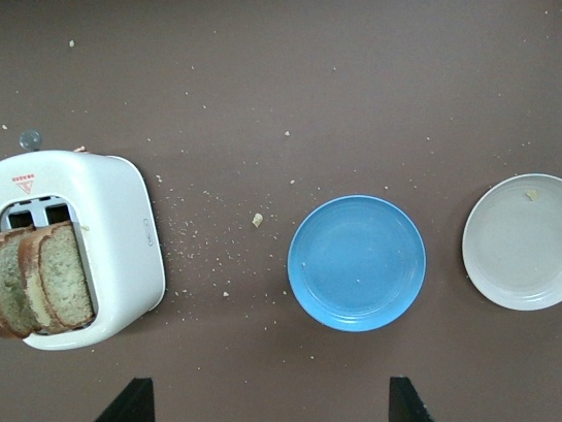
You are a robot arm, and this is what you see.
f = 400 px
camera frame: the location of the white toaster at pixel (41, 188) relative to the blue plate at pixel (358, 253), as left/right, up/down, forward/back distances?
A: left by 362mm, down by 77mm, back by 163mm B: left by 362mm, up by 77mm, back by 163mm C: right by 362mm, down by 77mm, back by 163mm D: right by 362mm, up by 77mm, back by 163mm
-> B
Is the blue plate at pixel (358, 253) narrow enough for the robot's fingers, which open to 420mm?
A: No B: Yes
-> B
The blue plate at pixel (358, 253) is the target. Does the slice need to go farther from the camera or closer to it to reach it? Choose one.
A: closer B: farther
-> B
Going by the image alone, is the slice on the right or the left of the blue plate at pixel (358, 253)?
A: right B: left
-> B
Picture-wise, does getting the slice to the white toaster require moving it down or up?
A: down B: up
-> B
